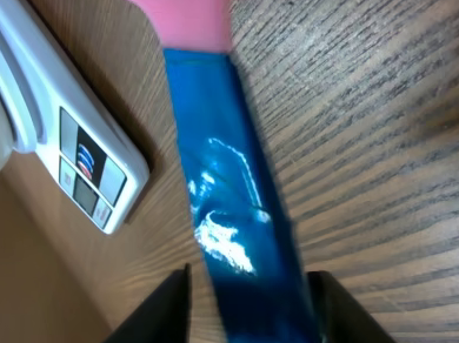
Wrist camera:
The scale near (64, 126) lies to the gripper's left.
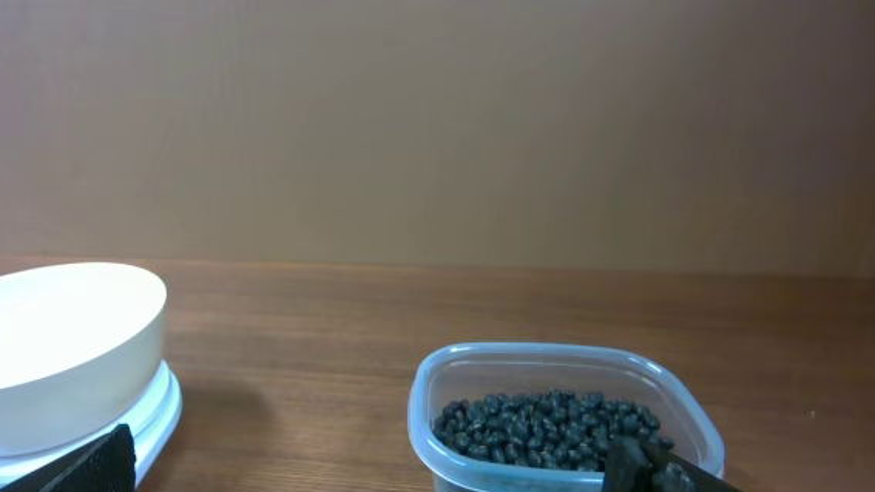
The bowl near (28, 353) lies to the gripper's left.
